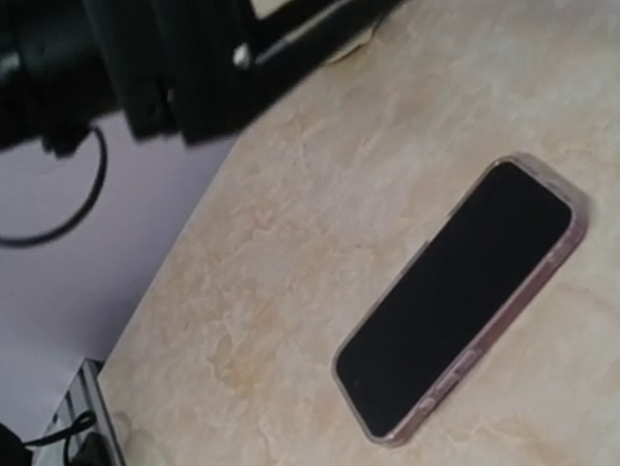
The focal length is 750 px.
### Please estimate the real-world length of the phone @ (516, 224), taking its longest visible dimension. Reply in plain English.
About 15.7 cm.

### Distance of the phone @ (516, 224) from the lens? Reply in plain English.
Estimated at 35.0 cm.

